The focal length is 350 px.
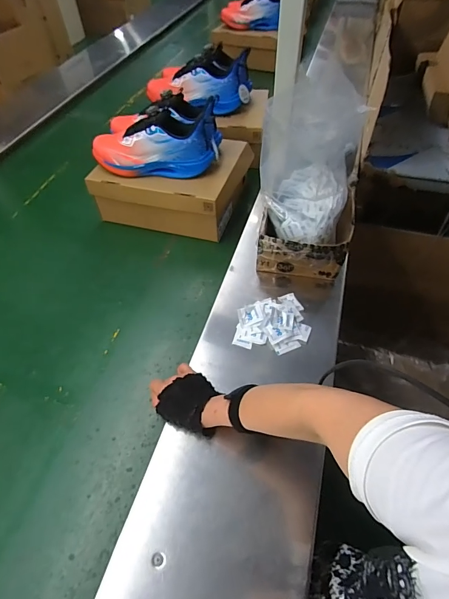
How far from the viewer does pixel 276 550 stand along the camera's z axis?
43.6 centimetres

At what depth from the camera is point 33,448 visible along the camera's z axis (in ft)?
1.784

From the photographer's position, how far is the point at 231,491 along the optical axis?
474 millimetres

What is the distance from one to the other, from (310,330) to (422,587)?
45.1 cm

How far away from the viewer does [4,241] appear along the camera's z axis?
863 millimetres

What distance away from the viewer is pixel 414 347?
4.139 ft

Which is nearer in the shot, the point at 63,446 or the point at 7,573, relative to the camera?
the point at 7,573

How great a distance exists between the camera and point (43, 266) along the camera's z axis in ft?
2.567

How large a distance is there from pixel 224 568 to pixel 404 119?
3.973 feet

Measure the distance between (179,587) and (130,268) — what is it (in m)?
0.560

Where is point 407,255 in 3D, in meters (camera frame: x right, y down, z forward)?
(0.596, -0.143, 1.143)

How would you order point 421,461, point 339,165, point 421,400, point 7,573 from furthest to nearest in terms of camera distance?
point 421,400 → point 339,165 → point 7,573 → point 421,461

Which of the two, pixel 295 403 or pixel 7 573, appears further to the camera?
pixel 7 573

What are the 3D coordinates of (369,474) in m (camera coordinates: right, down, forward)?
(0.105, 0.127, 0.255)

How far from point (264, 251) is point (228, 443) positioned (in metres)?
0.350

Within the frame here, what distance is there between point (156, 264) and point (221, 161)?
282 millimetres

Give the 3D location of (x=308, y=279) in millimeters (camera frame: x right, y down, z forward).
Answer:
(171, -40, 711)

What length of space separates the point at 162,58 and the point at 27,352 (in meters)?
1.507

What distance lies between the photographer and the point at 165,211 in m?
0.770

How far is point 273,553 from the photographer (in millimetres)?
433

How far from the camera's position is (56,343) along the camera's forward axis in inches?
25.82

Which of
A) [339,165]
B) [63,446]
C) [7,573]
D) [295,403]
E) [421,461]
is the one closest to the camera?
[421,461]

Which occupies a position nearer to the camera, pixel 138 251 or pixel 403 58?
pixel 138 251
